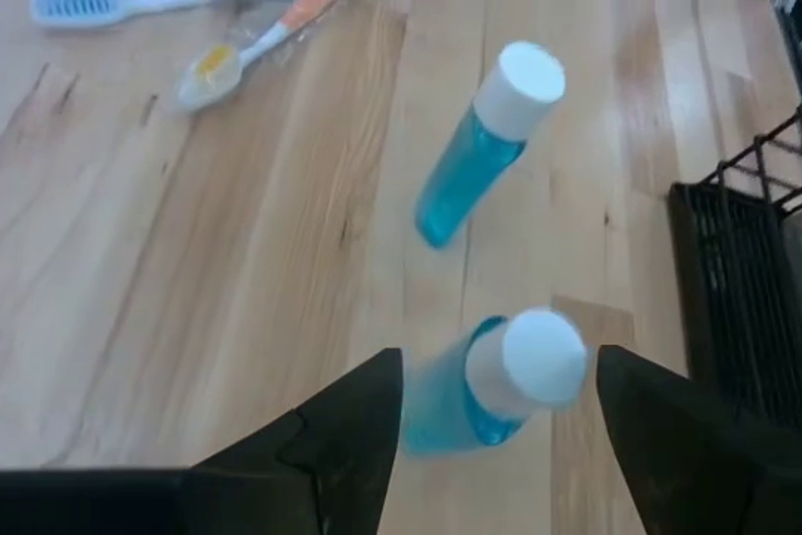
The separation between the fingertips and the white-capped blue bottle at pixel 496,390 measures 0.8 cm.
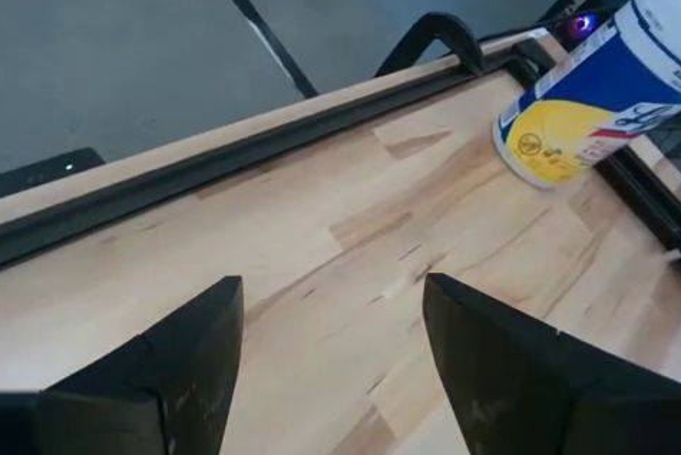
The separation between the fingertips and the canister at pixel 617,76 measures 43.1 cm.
